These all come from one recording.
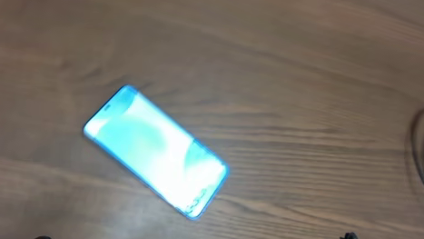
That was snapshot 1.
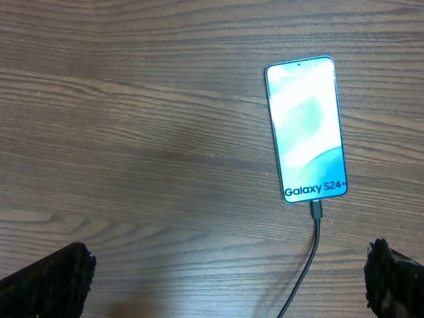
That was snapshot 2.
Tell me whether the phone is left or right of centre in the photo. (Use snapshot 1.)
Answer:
left
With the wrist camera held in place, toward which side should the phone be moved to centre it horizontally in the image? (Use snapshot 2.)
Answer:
left
